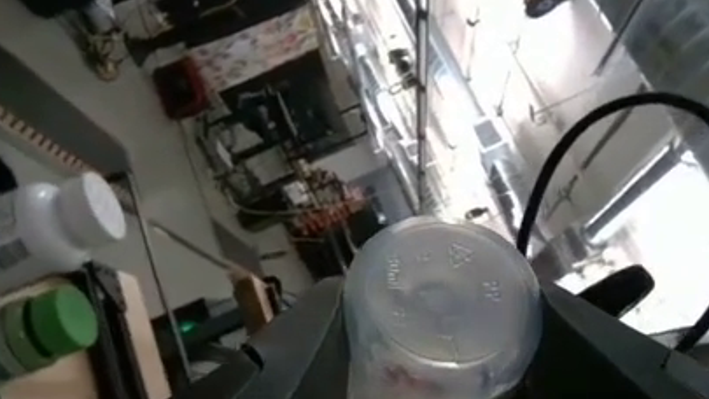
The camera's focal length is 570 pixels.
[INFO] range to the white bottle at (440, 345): 9.0 cm
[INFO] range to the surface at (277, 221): 581.4 cm
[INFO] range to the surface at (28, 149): 254.0 cm
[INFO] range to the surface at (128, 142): 385.8 cm
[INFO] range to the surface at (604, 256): 412.7 cm
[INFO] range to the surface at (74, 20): 383.5 cm
